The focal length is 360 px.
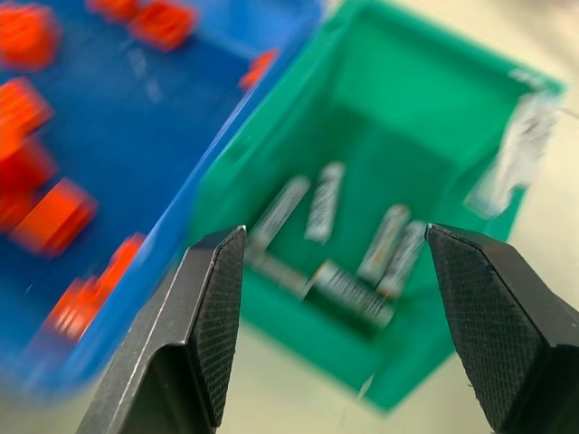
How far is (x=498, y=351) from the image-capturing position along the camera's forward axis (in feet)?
0.220

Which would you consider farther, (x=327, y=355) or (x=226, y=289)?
(x=327, y=355)

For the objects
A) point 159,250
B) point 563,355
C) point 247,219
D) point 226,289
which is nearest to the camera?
point 563,355

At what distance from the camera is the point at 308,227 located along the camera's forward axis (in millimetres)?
218

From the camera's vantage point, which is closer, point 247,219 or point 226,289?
point 226,289

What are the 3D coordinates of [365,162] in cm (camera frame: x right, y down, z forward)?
(5.3, -3.6, 23.8)

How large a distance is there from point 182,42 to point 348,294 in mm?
205

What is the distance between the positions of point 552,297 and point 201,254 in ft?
0.220

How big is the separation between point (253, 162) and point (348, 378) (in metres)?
0.101

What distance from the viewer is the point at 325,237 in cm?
21.5

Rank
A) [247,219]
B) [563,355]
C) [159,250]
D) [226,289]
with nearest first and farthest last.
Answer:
[563,355]
[226,289]
[159,250]
[247,219]

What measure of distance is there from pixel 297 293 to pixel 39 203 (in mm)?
143

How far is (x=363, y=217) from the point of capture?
223 millimetres

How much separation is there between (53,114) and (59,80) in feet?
0.090

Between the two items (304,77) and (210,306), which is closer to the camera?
(210,306)

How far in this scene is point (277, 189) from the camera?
220 mm

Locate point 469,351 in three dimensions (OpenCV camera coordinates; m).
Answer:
(0.040, 0.029, 0.077)

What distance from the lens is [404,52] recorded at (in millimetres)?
197

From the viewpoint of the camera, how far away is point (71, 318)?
15.6 centimetres

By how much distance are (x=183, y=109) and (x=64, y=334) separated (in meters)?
0.149

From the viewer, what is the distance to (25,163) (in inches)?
7.50

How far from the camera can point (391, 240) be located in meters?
0.213

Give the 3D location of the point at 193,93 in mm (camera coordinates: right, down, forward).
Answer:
(-62, -83, 240)
